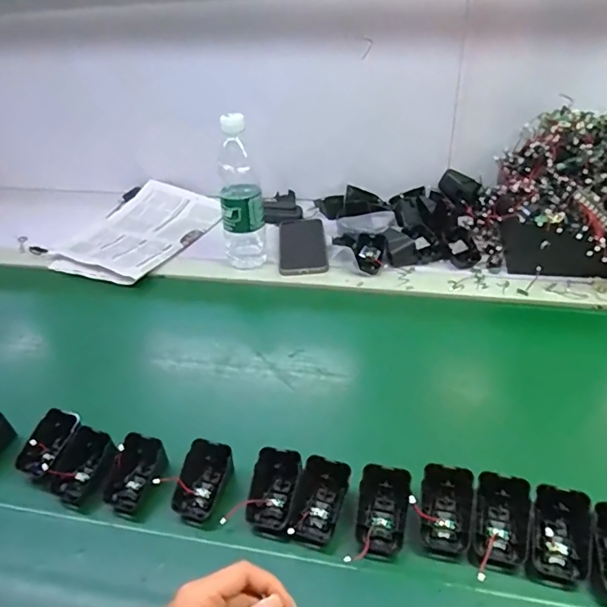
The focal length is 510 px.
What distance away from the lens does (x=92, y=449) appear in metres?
0.523

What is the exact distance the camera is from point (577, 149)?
2.313 feet

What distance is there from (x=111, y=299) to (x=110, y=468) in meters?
0.445

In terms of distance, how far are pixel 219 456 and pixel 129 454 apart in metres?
0.091

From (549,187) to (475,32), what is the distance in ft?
0.874

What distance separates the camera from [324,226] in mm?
915

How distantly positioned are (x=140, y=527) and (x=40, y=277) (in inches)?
21.96

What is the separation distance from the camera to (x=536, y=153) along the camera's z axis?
757 mm

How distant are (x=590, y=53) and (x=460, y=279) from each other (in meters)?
0.370

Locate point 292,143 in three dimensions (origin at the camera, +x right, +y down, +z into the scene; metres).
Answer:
(-0.025, -0.374, 1.190)

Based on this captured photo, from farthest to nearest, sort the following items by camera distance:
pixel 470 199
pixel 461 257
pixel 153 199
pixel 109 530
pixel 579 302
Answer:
pixel 153 199
pixel 470 199
pixel 461 257
pixel 579 302
pixel 109 530

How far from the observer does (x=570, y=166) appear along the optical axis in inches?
28.12

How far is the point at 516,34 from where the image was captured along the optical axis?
0.758 metres

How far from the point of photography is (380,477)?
461 mm

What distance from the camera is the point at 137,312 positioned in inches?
35.47

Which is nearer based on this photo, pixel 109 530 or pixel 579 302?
pixel 109 530

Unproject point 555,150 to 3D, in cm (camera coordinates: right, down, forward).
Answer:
(35.6, -21.6, 71.8)

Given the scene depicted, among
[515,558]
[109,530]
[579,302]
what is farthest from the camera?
[579,302]

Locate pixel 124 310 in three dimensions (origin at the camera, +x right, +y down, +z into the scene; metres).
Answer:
(-0.317, 0.013, 0.899)

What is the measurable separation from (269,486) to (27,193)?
93.5cm

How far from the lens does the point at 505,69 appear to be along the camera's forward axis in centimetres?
79.3

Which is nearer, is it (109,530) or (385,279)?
(109,530)

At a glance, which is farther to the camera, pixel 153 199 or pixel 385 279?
pixel 153 199
